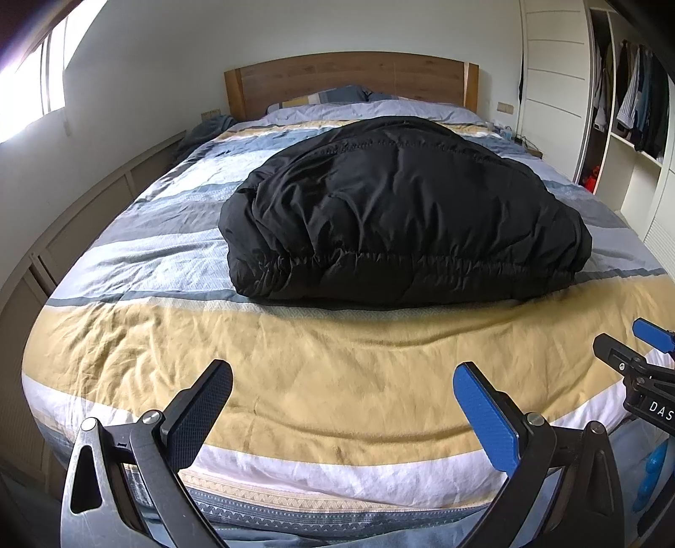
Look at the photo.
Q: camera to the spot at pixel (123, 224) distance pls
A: Maybe 51.2 cm.
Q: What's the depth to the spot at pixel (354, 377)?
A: Approximately 23.7 cm.
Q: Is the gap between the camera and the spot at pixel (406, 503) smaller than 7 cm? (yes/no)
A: No
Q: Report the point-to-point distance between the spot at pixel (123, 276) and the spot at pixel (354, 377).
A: Roughly 45.3 cm.
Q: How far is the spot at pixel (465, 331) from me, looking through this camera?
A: Approximately 26.3 cm.
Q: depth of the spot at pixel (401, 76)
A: Estimated at 134.1 cm.
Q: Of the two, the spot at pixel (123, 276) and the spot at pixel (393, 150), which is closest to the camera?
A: The spot at pixel (393, 150) is nearer the lens.
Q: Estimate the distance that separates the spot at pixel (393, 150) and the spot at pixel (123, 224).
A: I get 70.7 cm.
